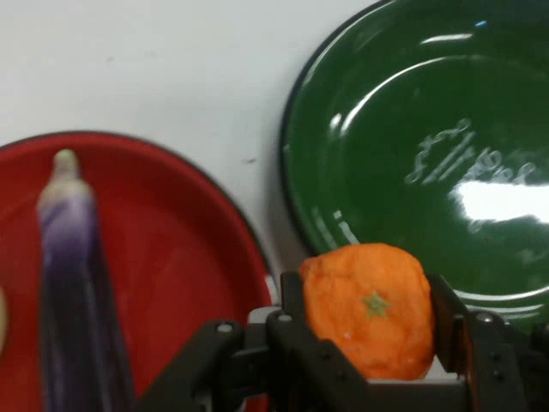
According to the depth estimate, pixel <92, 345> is 10.2 in from the camera.
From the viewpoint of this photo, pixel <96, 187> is 12.3 in away.
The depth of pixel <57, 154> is 11.8 in.
